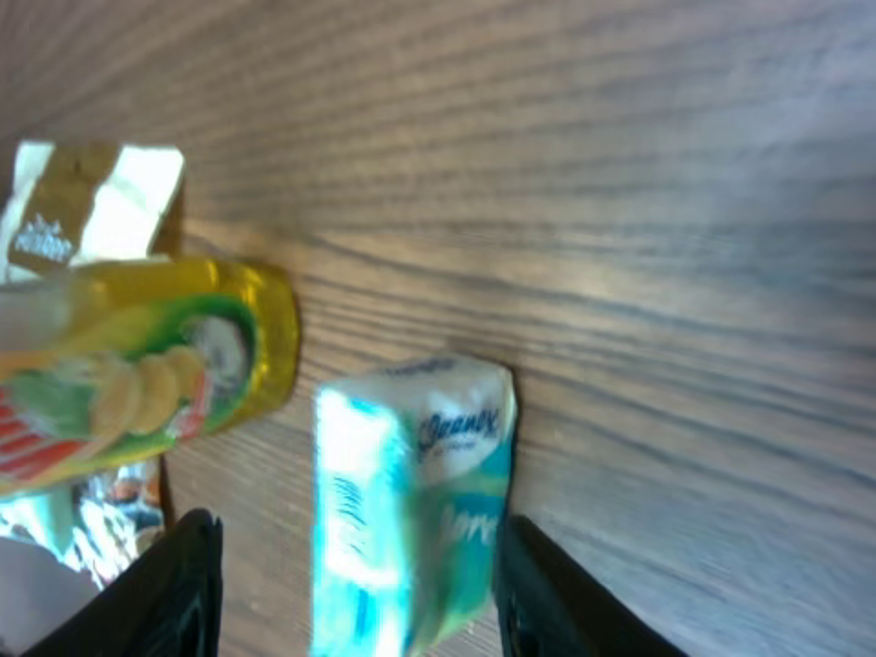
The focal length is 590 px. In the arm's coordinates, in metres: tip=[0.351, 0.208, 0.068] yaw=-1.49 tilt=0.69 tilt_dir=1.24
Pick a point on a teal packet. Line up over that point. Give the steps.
Teal packet: pixel (413, 420)
Going straight down, the gripper lands at: (553, 418)
Offset right in the image: about -0.013 m
Offset up in the image: about 0.009 m
Image right, in the arm's axes = (cos(yaw), sin(yaw)) = (cos(-1.49), sin(-1.49)) = (0.081, -0.997)
Image up, in the arm's axes = (-sin(yaw), cos(yaw)) = (0.997, 0.081)
Move = offset right * image right + offset up * image up = -0.013 * (0.081, -0.997) + 0.009 * (0.997, 0.081) = (0.008, 0.014) m
Target = tip + move = (0.351, 0.208) + (0.008, 0.014) = (0.359, 0.222) m
Length of the move = sqrt(0.008^2 + 0.014^2) = 0.016 m
Lined up already (within 0.02 m)? 0.016 < 0.02, so yes
